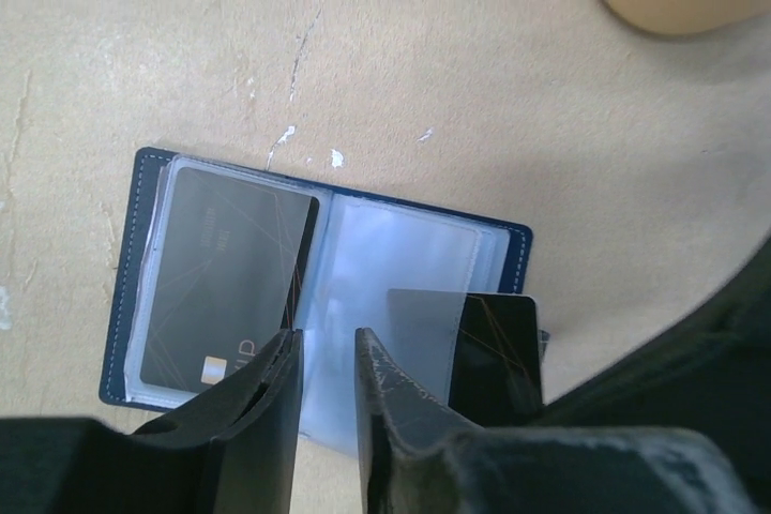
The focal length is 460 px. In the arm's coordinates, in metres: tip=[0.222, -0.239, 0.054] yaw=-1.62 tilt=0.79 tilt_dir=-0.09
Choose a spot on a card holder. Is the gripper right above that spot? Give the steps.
Card holder: pixel (356, 245)
Where the gripper would land: (328, 322)
Gap right in the image ≈ 0.011 m
Gap up in the image ≈ 0.030 m
Image right, in the arm's axes = (cos(yaw), sin(yaw)) = (cos(-1.62), sin(-1.62)) = (-0.049, -0.999)
Image up, in the arm's axes = (-sin(yaw), cos(yaw)) = (0.999, -0.049)
Move = gap right * image right + gap up * image up = 0.011 * (-0.049, -0.999) + 0.030 * (0.999, -0.049) = (0.029, -0.012) m
Goal = tip + move = (0.222, -0.239) + (0.029, -0.012) = (0.251, -0.251) m
Length of the move = sqrt(0.029^2 + (-0.012)^2) = 0.031 m
Lined up (within 0.02 m)? 0.031 >= 0.02, so no
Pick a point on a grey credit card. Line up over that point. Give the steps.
Grey credit card: pixel (239, 229)
Where the gripper would land: (328, 322)
Gap right in the image ≈ -0.034 m
Gap up in the image ≈ 0.036 m
Image right, in the arm's axes = (cos(yaw), sin(yaw)) = (cos(-1.62), sin(-1.62)) = (-0.049, -0.999)
Image up, in the arm's axes = (-sin(yaw), cos(yaw)) = (0.999, -0.049)
Move = gap right * image right + gap up * image up = -0.034 * (-0.049, -0.999) + 0.036 * (0.999, -0.049) = (0.038, 0.032) m
Goal = tip + move = (0.222, -0.239) + (0.038, 0.032) = (0.260, -0.207) m
Length of the move = sqrt(0.038^2 + 0.032^2) = 0.050 m
Already lined up (within 0.02 m)? 0.050 >= 0.02, so no
